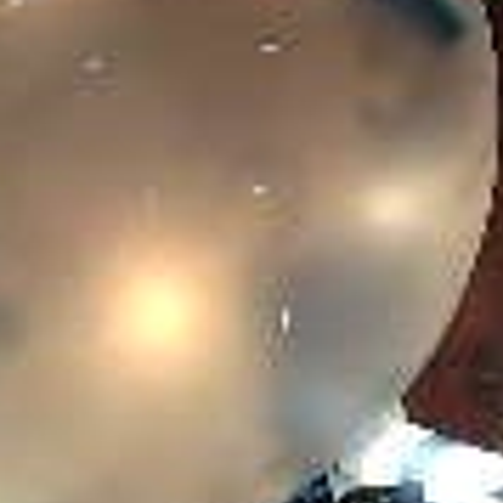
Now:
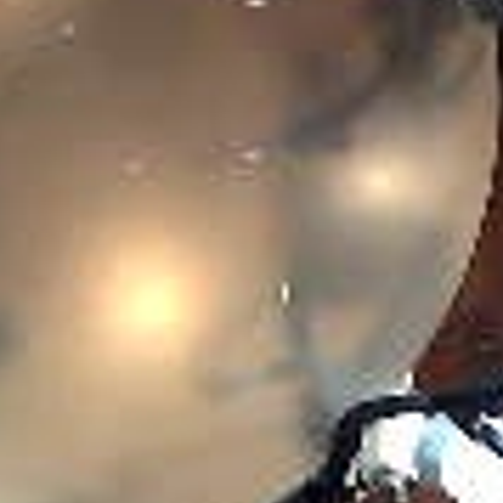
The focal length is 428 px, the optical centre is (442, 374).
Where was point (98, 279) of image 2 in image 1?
[112, 295]
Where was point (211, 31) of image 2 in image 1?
[227, 69]
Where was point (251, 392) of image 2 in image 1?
[250, 408]
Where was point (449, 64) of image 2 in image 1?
[450, 113]
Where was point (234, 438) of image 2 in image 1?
[229, 449]
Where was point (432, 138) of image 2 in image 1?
[430, 180]
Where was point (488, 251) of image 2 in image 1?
[485, 280]
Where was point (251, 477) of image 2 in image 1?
[249, 485]
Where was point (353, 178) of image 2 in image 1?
[352, 213]
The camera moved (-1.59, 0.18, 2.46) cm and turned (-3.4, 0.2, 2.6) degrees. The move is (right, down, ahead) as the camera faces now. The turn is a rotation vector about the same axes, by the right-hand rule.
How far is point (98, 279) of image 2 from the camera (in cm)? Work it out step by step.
Match in image 1: (112, 295)
Lens distortion: too large to triangulate
Depth by eye ≈ 24.8 cm
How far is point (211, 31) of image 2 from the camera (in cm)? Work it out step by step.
Match in image 1: (227, 69)
Lens distortion: too large to triangulate
Depth by eye ≈ 25.5 cm
